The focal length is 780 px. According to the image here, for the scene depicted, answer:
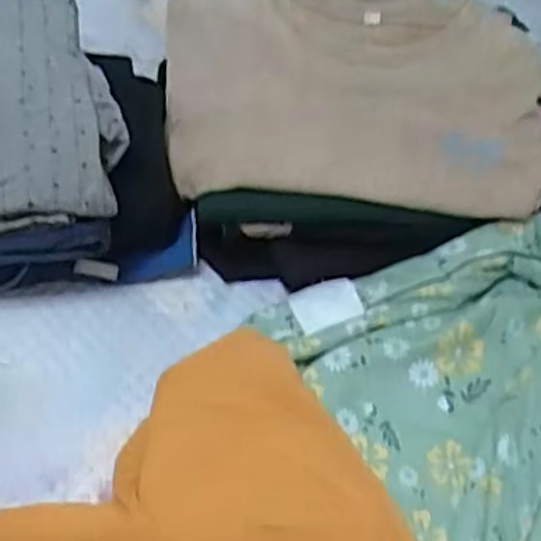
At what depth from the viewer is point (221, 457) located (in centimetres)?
57.4

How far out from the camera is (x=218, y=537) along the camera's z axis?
53.4cm

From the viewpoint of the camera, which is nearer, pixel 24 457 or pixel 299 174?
pixel 24 457

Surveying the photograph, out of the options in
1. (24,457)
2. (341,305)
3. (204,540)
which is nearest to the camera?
(204,540)

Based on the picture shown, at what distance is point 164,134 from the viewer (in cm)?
77.8

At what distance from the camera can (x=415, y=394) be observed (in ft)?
2.17

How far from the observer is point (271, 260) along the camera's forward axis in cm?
74.1

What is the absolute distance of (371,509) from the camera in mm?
570

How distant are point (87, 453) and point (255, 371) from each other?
0.486ft

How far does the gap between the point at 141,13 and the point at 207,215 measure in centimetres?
40.8

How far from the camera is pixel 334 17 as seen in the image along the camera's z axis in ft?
2.58

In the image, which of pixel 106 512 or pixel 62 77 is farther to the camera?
pixel 62 77

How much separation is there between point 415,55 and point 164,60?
0.27 m

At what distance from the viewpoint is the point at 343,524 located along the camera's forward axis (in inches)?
21.89

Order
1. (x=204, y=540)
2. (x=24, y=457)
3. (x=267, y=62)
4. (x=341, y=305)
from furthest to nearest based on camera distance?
1. (x=267, y=62)
2. (x=341, y=305)
3. (x=24, y=457)
4. (x=204, y=540)

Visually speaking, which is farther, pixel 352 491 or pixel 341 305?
pixel 341 305

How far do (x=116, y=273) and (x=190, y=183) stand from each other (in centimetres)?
10.8

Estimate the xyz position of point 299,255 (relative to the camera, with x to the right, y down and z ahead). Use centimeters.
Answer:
(2.7, -1.4, 74.0)

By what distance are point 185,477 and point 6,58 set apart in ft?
1.20

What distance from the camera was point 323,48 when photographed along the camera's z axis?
30.63 inches

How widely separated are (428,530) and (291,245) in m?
0.29

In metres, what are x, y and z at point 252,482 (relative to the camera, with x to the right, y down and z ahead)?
(-0.013, 0.156, 0.566)

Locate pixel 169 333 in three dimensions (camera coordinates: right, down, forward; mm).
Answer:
(-90, 56, 694)
